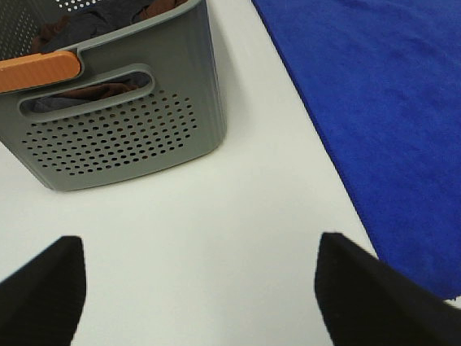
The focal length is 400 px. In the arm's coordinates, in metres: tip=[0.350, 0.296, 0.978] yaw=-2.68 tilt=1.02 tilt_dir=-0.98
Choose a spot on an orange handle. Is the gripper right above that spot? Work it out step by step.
Orange handle: pixel (6, 71)
Going straight down, the gripper lands: below the image
Error right in the image ≈ -0.165 m
Error up in the image ≈ 0.195 m
Image right, in the arm's axes = (cos(yaw), sin(yaw)) = (cos(-2.68), sin(-2.68)) = (-0.895, -0.445)
Image up, in the arm's axes = (-sin(yaw), cos(yaw)) = (0.445, -0.895)
Move = error right * image right + error up * image up = -0.165 * (-0.895, -0.445) + 0.195 * (0.445, -0.895) = (0.234, -0.101) m
Target = tip + move = (0.350, 0.296) + (0.234, -0.101) = (0.584, 0.195) m
Length of the move = sqrt(0.234^2 + (-0.101)^2) = 0.255 m
Lined up (within 0.02 m)? 0.255 >= 0.02, so no
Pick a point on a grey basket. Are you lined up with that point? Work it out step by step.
Grey basket: pixel (115, 134)
Going straight down, the gripper lands: below the image
Error right in the image ≈ -0.116 m
Error up in the image ≈ 0.213 m
Image right, in the arm's axes = (cos(yaw), sin(yaw)) = (cos(-2.68), sin(-2.68)) = (-0.895, -0.445)
Image up, in the arm's axes = (-sin(yaw), cos(yaw)) = (0.445, -0.895)
Move = error right * image right + error up * image up = -0.116 * (-0.895, -0.445) + 0.213 * (0.445, -0.895) = (0.199, -0.139) m
Target = tip + move = (0.350, 0.296) + (0.199, -0.139) = (0.549, 0.157) m
Length of the move = sqrt(0.199^2 + (-0.139)^2) = 0.243 m
Lined up (within 0.02 m)? 0.243 >= 0.02, so no
